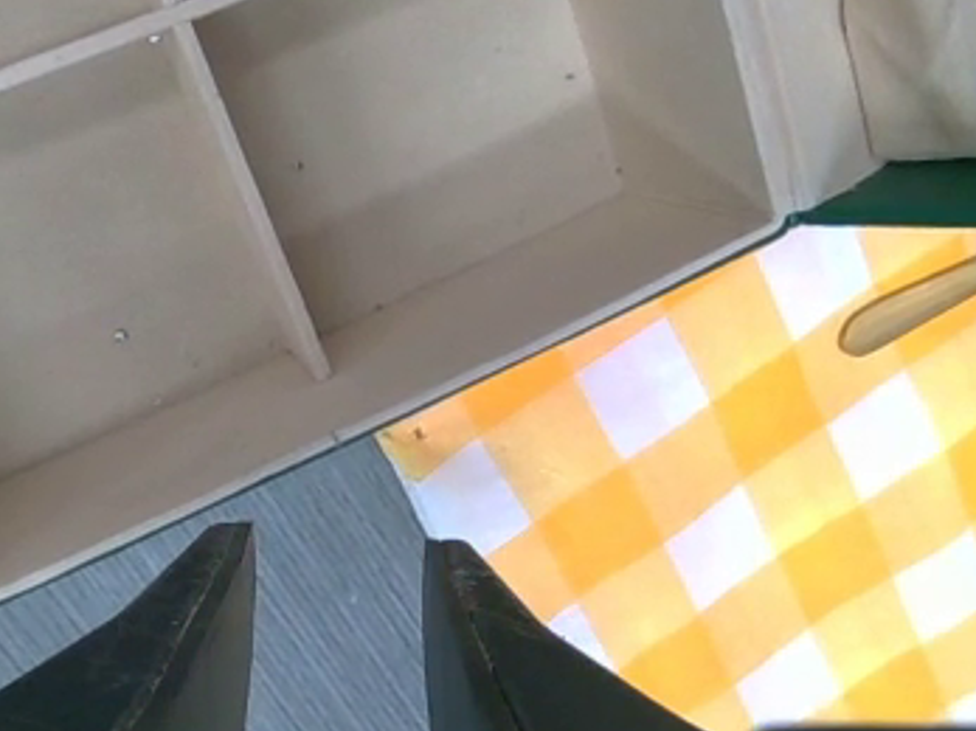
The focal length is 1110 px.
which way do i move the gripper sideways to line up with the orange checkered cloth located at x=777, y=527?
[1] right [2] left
[1]
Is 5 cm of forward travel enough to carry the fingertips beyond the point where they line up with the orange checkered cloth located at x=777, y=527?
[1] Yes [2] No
[2]
